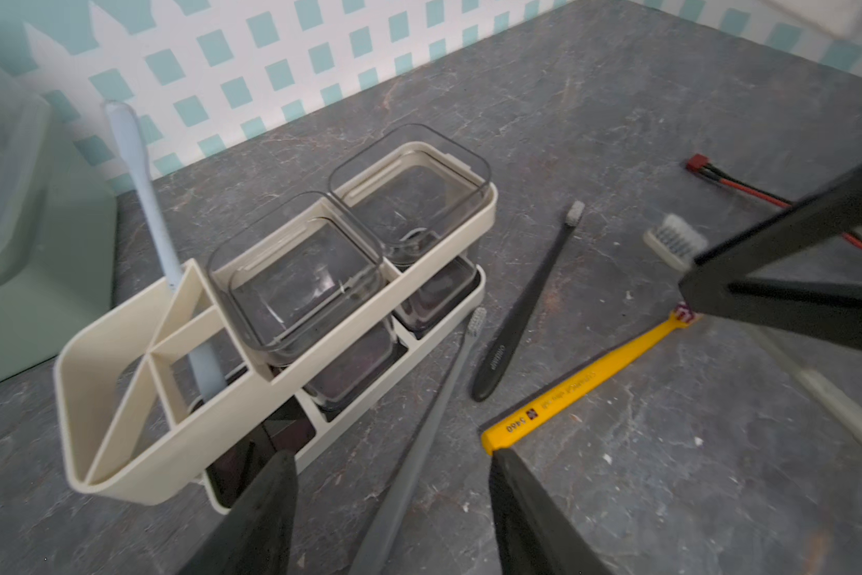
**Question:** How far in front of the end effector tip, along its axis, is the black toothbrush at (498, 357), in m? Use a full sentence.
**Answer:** Along where the gripper points, the separation between its tips and the black toothbrush at (498, 357) is 0.127 meters.

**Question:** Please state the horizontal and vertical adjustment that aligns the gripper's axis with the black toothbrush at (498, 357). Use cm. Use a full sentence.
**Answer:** To center the black toothbrush at (498, 357) on the tool axis, the gripper moves 7.4 centimeters to the right and 6.7 centimeters down.

